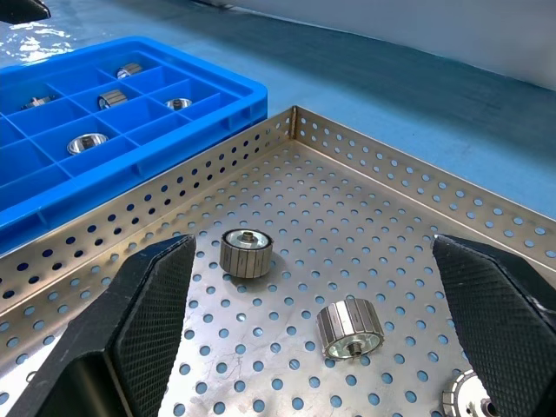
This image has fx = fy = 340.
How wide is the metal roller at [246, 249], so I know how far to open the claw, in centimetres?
3.3cm
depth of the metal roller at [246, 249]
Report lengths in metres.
Close to 0.218m.
